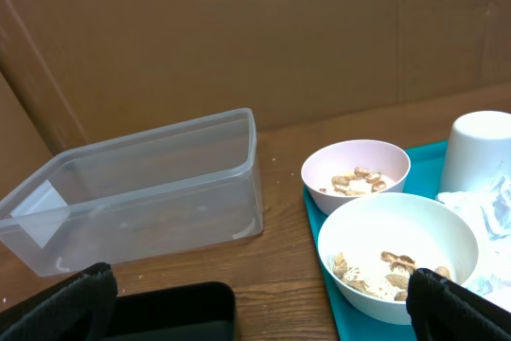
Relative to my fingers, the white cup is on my right.
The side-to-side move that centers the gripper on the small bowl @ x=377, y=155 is 5.7 inches right.
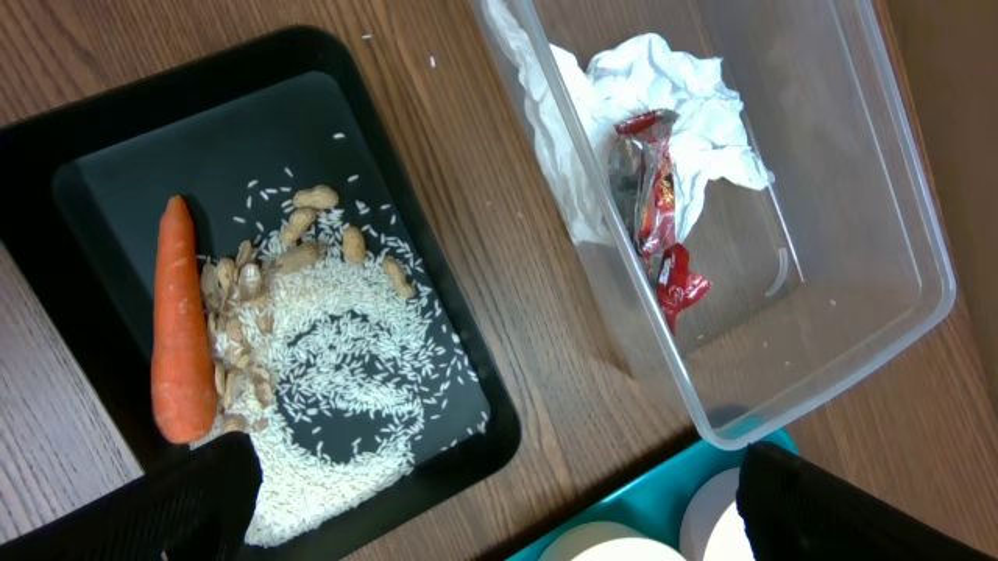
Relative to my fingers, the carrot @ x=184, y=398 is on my left.
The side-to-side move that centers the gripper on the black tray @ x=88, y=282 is 8.9 inches left.
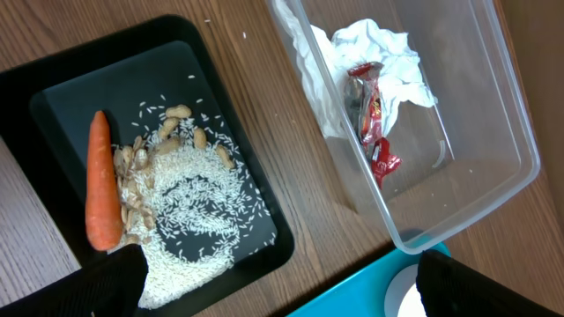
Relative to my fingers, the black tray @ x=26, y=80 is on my left.
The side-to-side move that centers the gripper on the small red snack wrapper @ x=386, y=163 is 4.5 inches right.
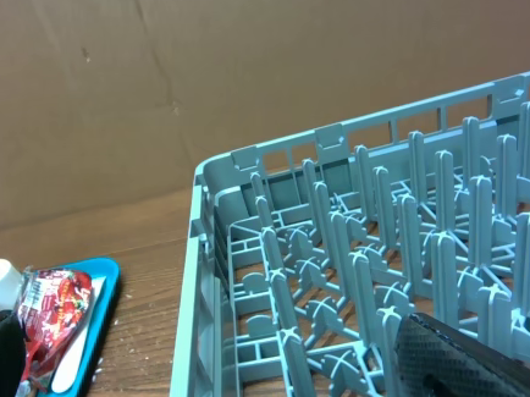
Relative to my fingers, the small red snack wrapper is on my left.
